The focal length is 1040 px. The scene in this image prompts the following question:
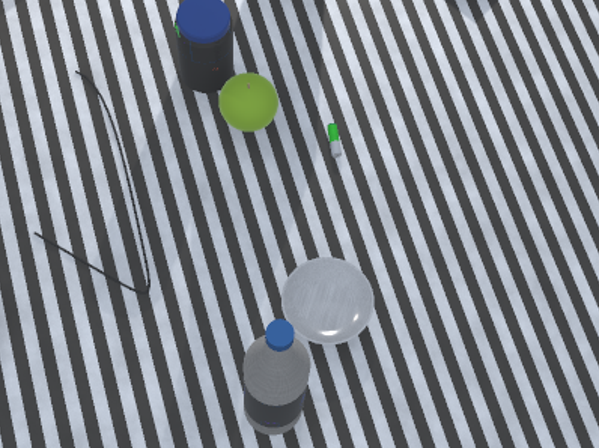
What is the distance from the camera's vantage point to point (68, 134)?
1502mm

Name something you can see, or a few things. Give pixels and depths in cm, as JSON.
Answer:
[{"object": "bowl", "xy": [327, 301], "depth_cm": 141.2}]

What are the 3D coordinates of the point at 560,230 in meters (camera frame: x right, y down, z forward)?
(0.374, 0.010, 1.476)

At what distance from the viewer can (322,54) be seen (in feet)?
5.18

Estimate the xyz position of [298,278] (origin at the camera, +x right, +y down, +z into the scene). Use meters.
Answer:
(-0.001, 0.074, 1.412)

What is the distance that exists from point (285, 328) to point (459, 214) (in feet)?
1.58

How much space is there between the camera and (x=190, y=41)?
4.679 ft

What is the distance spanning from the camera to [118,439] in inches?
52.29

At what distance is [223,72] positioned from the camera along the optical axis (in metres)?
1.50

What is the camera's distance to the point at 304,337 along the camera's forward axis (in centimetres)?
136.7

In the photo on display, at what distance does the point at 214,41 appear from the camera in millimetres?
1424

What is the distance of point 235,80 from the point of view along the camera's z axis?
1.47 m
